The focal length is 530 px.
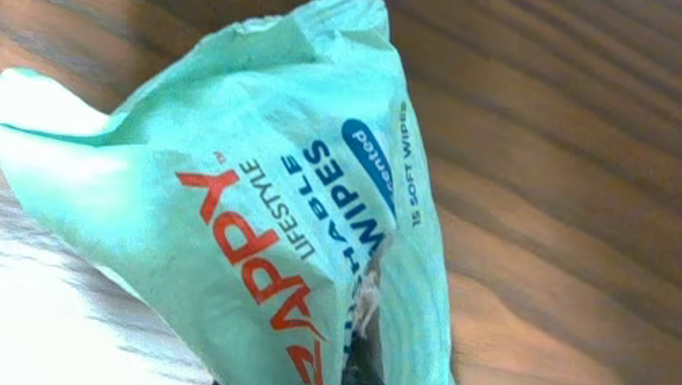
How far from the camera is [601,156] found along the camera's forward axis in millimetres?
153

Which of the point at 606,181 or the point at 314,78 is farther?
the point at 606,181

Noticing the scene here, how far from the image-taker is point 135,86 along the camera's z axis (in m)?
0.108

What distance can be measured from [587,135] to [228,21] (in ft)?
0.329

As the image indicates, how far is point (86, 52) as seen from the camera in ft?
0.340

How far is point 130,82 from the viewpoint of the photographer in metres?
0.108

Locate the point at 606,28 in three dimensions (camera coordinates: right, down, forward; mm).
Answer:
(69, -43, 147)

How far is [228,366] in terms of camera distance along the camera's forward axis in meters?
0.073

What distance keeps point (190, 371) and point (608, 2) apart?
0.465 feet

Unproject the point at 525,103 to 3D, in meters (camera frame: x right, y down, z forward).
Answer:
(0.047, -0.023, 0.142)

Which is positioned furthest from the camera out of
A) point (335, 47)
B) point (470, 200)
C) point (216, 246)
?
point (470, 200)

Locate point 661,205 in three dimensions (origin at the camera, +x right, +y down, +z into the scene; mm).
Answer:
(92, 4, 163)

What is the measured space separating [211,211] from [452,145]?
0.078 meters

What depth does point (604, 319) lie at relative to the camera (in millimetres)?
163

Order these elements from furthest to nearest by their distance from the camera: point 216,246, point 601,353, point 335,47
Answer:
point 601,353
point 335,47
point 216,246

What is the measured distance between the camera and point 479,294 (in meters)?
0.147

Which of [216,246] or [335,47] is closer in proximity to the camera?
[216,246]

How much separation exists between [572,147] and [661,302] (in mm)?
60

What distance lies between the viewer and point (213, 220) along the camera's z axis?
0.075 meters

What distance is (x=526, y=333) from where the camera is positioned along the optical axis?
154 millimetres

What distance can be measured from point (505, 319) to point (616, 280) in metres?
0.037

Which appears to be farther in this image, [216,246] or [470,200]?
[470,200]

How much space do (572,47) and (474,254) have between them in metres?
0.059
